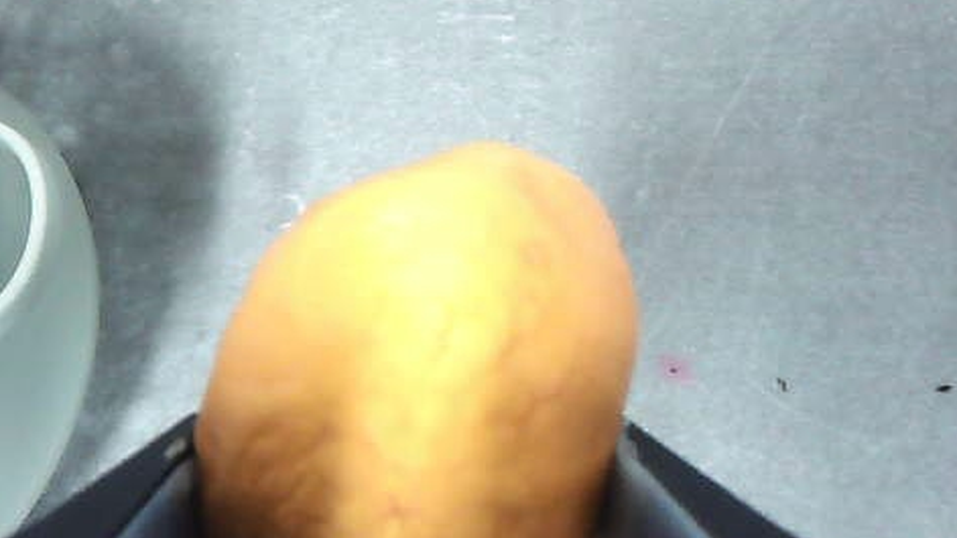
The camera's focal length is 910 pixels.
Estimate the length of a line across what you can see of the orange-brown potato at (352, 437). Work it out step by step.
True size ≈ 5.0 cm
Endpoints: (202, 408), (603, 486)
Size in the image = √((603 - 202)² + (486 - 408)²) = 409 px
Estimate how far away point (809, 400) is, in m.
0.323
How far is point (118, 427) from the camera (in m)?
0.358
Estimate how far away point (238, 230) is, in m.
0.373
